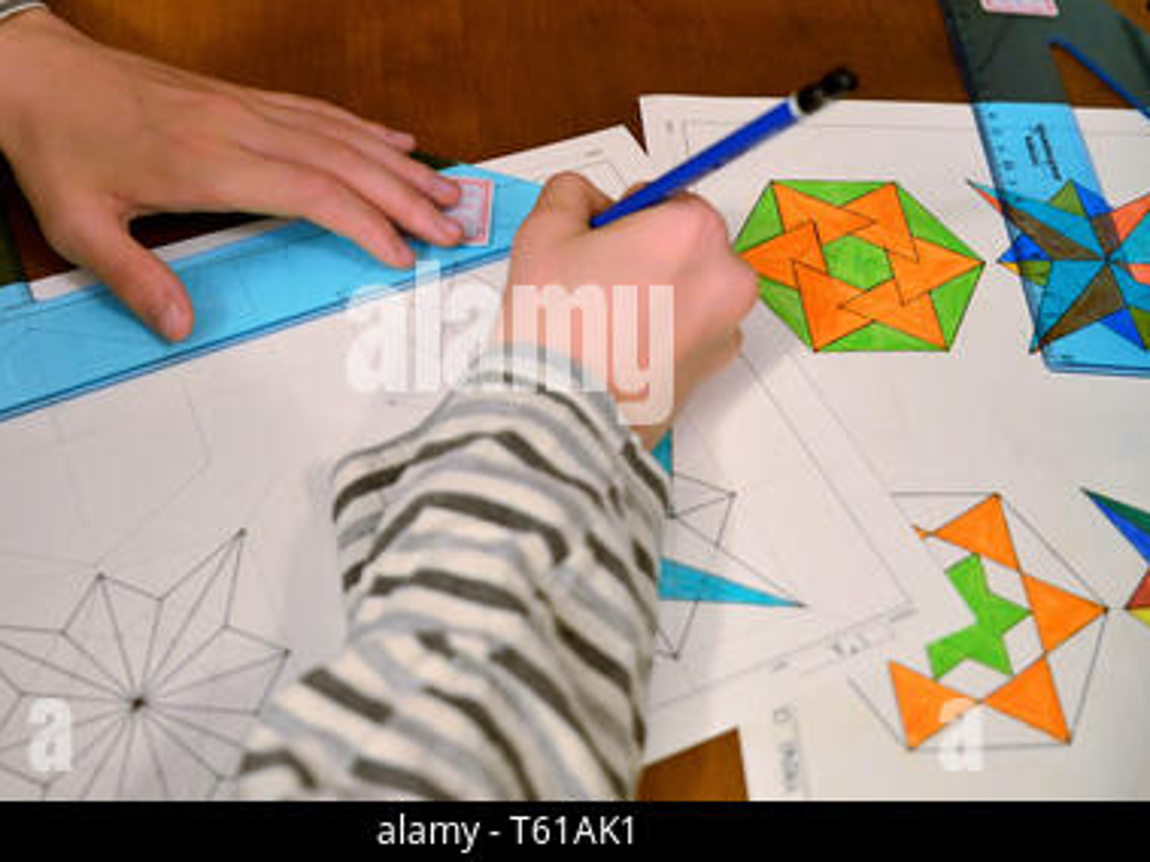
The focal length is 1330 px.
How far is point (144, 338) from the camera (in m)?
0.455
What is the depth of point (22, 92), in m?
0.474
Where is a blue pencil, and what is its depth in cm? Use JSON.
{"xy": [732, 144], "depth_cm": 39.9}
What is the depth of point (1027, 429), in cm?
45.2
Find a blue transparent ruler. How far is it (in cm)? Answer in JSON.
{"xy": [116, 347], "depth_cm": 45.2}
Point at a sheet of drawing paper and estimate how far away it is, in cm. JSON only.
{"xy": [760, 529], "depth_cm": 42.2}
